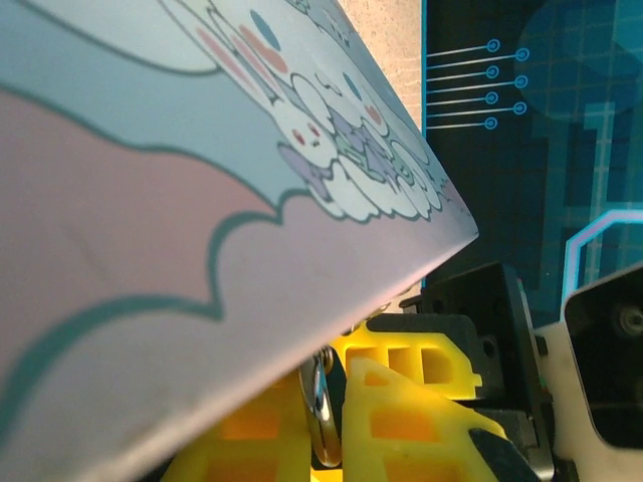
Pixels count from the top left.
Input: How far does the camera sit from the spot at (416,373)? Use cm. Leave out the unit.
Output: 11.8
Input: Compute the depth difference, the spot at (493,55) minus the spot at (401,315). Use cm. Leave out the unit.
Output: 44.7
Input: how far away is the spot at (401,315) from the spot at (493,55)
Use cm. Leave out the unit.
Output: 58.3
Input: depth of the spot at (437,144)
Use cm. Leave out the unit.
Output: 63.1
